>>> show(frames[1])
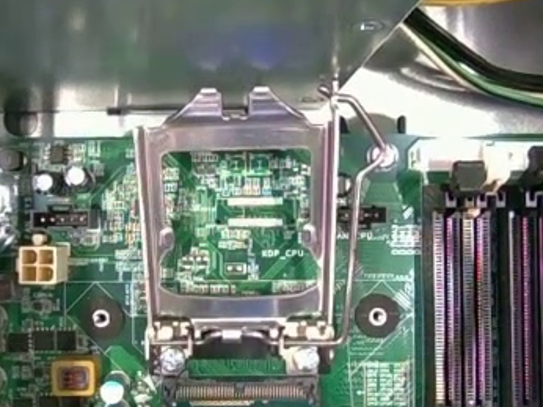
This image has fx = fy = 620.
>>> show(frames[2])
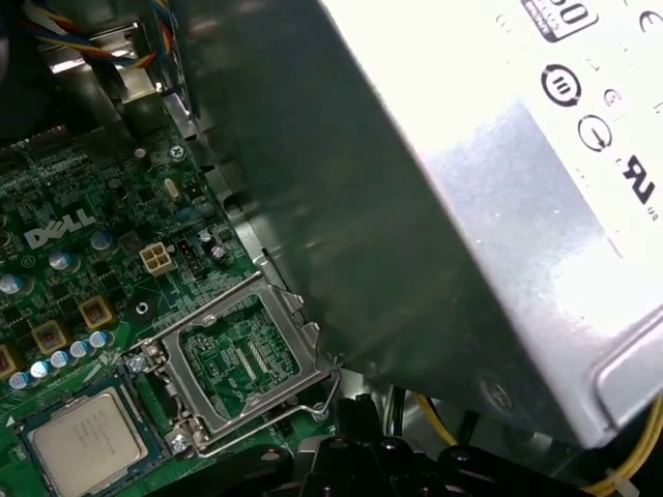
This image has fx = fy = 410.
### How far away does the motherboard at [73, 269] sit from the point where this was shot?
16.8 centimeters.

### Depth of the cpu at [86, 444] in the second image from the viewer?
15.3 centimeters.

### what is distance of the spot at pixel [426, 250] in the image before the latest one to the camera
17.5 centimeters.

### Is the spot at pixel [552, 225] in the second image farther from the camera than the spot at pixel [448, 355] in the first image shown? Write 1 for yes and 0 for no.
0

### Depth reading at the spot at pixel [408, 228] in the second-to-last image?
17.6 centimeters.

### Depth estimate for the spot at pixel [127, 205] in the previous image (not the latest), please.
16.9 centimeters.

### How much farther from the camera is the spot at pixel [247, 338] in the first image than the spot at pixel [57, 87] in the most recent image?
4.9 centimeters.

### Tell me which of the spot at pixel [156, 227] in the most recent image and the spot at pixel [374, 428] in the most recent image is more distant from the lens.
The spot at pixel [156, 227] in the most recent image.

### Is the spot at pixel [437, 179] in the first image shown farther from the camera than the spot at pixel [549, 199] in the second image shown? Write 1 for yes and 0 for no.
1

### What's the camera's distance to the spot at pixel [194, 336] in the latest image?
17.4 centimeters.

